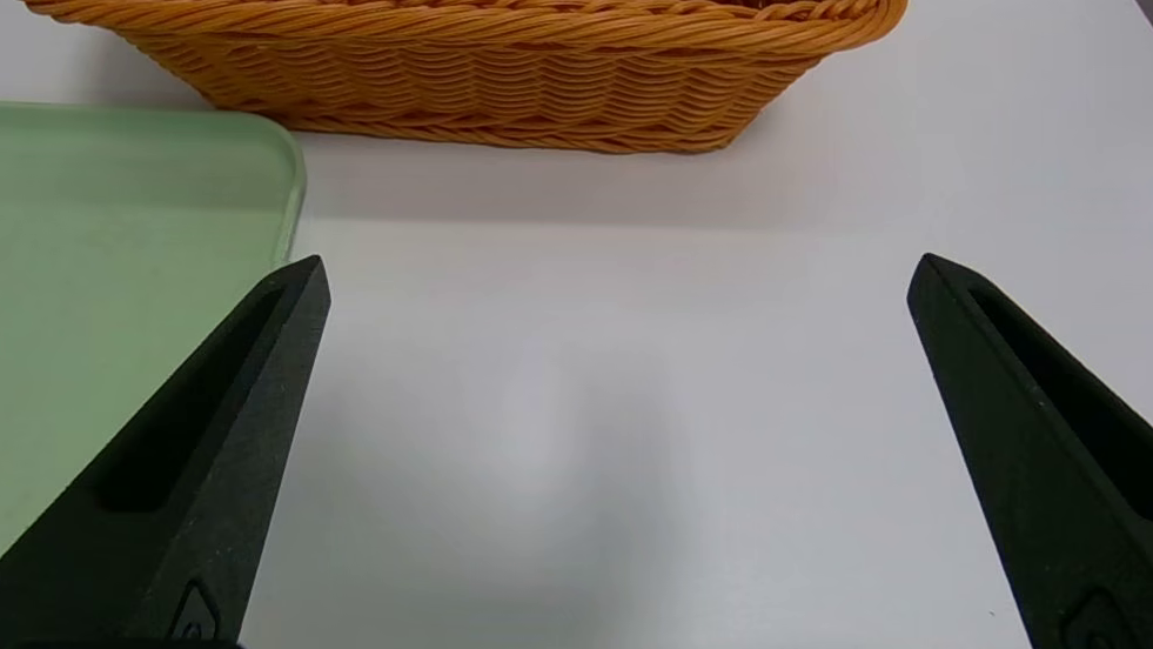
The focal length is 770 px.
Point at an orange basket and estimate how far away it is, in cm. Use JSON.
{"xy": [497, 74], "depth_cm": 27.7}
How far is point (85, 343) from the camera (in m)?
0.262
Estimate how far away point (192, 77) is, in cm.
28.8
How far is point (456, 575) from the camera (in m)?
0.226
